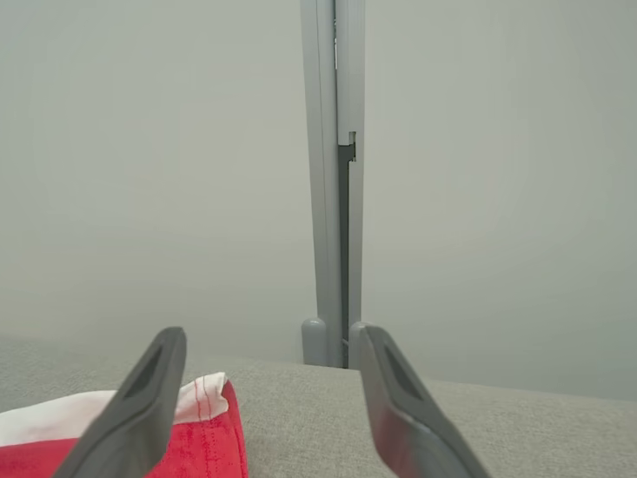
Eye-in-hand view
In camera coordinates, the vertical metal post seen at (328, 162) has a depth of 58.2cm.
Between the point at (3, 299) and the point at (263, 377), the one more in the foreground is the point at (263, 377).
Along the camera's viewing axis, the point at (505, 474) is 22.0cm out.
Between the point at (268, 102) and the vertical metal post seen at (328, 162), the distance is 10.6cm.
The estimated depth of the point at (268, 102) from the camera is 56.9cm.
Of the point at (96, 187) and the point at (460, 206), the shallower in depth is the point at (460, 206).
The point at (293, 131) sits 57.4cm from the camera.
